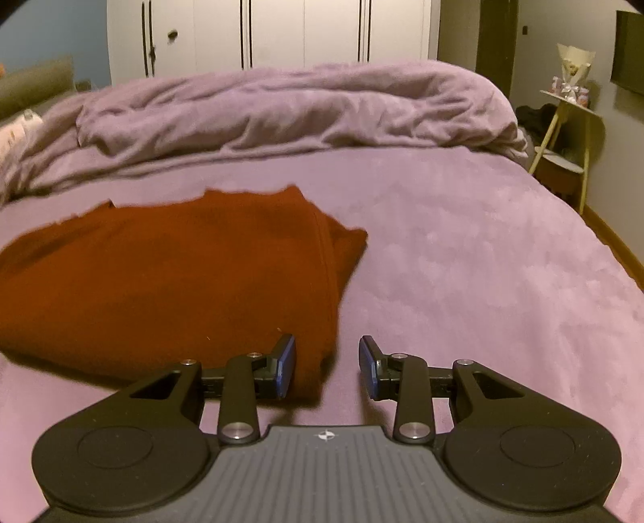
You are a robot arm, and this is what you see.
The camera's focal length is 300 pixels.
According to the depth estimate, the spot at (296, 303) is 19.4 cm from the camera.
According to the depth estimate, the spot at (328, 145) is 51.2 cm from the camera.
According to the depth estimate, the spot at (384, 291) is 23.4 cm from the camera.
